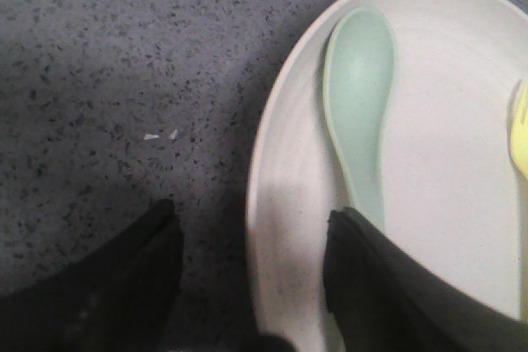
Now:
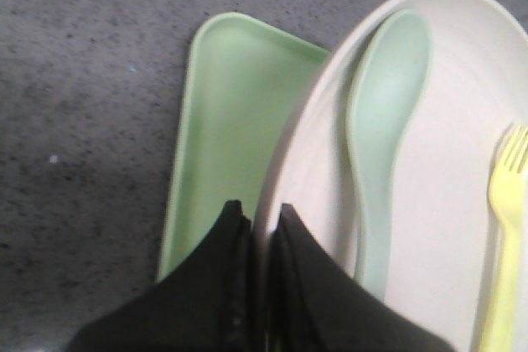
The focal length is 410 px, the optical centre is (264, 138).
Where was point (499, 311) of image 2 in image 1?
out of view
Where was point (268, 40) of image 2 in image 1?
out of view
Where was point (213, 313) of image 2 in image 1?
on the gripper
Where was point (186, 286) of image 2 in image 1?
on the gripper
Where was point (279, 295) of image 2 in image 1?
on the gripper
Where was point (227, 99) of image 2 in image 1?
out of view
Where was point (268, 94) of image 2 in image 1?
out of view
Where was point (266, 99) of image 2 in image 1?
out of view
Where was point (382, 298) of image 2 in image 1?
out of view
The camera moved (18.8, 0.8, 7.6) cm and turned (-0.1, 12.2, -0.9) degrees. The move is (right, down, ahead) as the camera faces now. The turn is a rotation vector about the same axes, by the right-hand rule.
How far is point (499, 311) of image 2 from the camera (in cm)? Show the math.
Match in image 1: out of view, so can't triangulate
Estimated depth: about 21.2 cm
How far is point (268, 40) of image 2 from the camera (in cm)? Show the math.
Match in image 1: out of view, so can't triangulate
Estimated depth: about 26.7 cm
